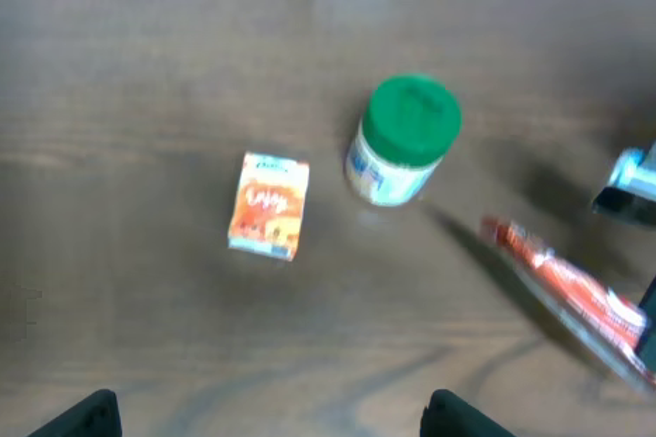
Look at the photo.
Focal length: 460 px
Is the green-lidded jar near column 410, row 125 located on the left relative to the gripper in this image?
No

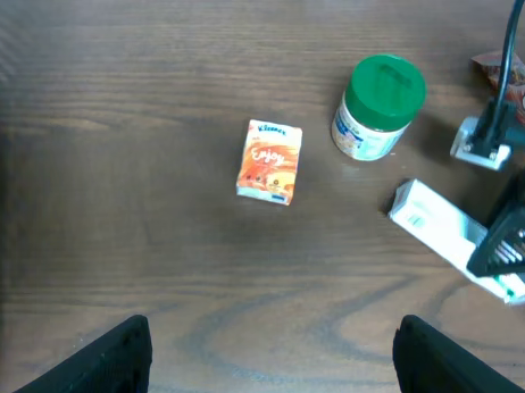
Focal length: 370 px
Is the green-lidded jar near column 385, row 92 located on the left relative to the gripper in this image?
No

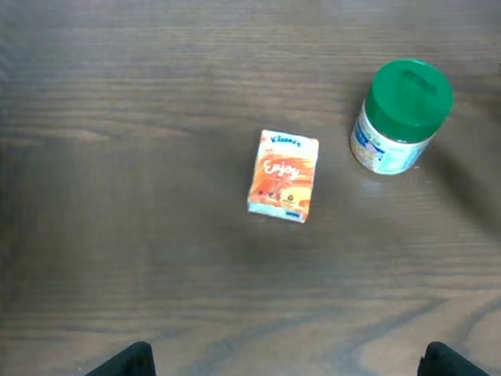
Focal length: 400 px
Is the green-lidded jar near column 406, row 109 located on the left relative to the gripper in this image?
No

